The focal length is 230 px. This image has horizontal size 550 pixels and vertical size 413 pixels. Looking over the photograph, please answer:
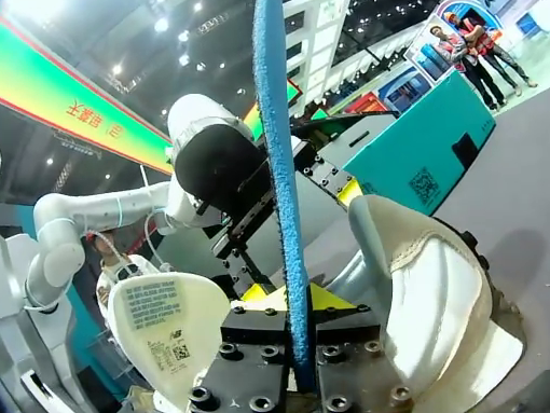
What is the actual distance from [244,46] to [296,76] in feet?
7.08

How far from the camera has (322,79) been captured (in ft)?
22.17

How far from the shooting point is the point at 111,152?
5047 millimetres

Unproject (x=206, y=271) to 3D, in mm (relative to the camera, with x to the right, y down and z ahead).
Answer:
(-823, 759, 2559)

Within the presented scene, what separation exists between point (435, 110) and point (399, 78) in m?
7.43

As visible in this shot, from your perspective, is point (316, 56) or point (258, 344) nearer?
point (258, 344)

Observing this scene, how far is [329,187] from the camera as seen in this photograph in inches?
6.42

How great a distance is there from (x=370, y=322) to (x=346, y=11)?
8470 millimetres

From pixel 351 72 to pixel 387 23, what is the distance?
2465mm

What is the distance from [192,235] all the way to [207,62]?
5023 mm

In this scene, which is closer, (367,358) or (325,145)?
(367,358)

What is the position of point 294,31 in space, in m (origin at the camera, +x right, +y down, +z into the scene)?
(0.435, -5.246, 5.401)

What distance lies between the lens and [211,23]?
4.23 m

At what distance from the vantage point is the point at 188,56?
4.71 m

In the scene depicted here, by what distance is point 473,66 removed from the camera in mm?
1807

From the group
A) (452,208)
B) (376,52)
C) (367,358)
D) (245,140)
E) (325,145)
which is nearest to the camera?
(367,358)

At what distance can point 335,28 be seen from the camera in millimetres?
5725

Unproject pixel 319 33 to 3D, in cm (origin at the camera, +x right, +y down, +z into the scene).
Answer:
(126.3, -554.8, 571.7)

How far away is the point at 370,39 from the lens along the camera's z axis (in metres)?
5.79

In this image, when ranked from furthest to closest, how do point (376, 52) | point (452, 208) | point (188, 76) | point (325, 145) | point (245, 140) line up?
point (376, 52)
point (188, 76)
point (325, 145)
point (452, 208)
point (245, 140)

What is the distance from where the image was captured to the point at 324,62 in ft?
21.33

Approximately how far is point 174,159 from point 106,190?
7.50 metres

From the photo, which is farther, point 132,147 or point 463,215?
point 132,147
